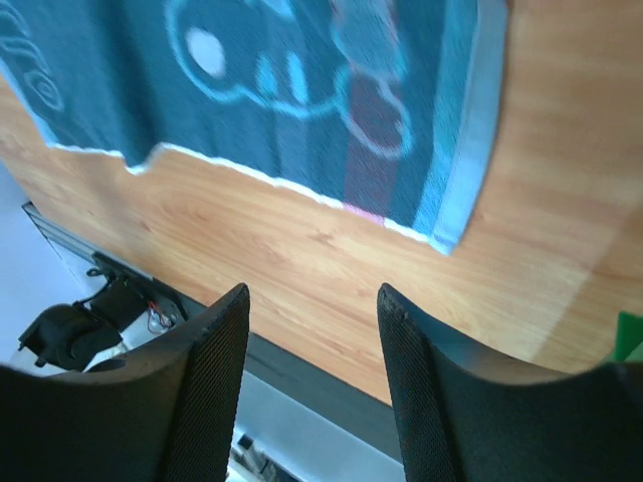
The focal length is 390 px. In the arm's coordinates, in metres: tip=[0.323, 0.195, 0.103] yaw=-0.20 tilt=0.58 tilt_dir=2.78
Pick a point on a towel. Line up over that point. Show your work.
Towel: at (358, 104)
Going straight down, the gripper lands at: (405, 179)
Error right in the image ≈ -0.030 m
Error up in the image ≈ 0.034 m
Image right, in the arm's axes = (cos(yaw), sin(yaw)) = (cos(-0.20), sin(-0.20)) = (0.980, -0.199)
Image up, in the arm's axes = (-sin(yaw), cos(yaw)) = (0.199, 0.980)
Move = error right · image right + error up · image up = -0.030 · (0.980, -0.199) + 0.034 · (0.199, 0.980) = (-0.023, 0.039) m
Target = tip + move = (0.323, 0.195) + (-0.023, 0.039) = (0.300, 0.234) m
Distance to move = √((-0.023)² + 0.039²) = 0.045 m
Lined up before moving (within 0.02 m)? 0.045 ≥ 0.02, so no
